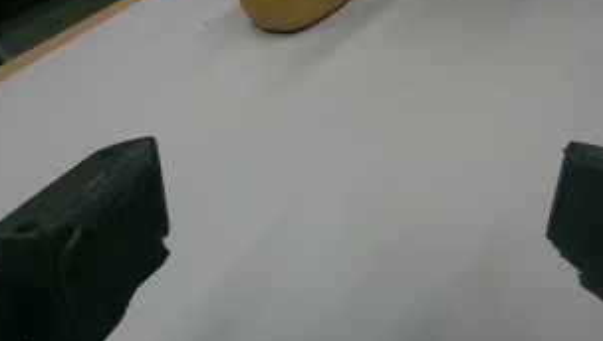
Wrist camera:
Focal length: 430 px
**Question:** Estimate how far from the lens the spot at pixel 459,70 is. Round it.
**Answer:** 9 in

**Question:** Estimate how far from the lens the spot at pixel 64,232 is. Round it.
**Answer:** 3 in

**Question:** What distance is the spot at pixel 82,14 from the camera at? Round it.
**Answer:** 63 in

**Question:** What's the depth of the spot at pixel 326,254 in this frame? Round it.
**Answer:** 6 in

